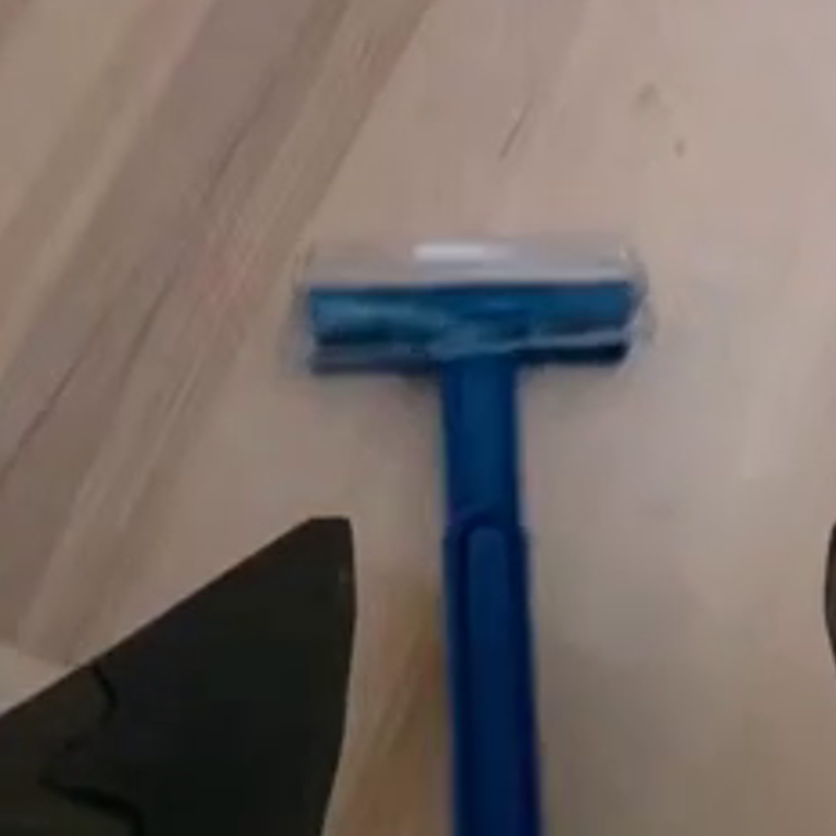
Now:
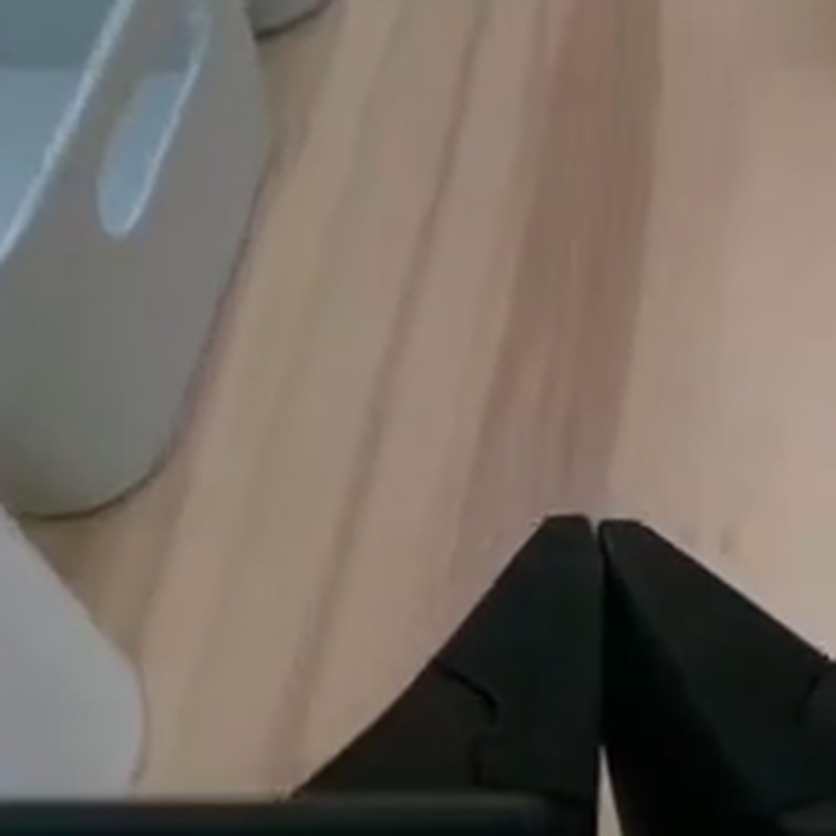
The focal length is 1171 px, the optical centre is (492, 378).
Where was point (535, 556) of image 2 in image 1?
on the gripper
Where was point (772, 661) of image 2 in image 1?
on the gripper
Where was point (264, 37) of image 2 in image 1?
out of view
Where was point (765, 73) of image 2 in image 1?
out of view
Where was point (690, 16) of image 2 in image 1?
out of view
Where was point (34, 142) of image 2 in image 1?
out of view
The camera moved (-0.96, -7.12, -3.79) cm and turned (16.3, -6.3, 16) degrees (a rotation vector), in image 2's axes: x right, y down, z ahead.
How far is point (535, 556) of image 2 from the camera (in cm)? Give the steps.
Same point in image 1: it moves with the camera, so can't triangulate
Depth by eye ≈ 9.6 cm
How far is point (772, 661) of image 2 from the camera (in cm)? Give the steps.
Same point in image 1: it moves with the camera, so can't triangulate
Depth by eye ≈ 7.5 cm
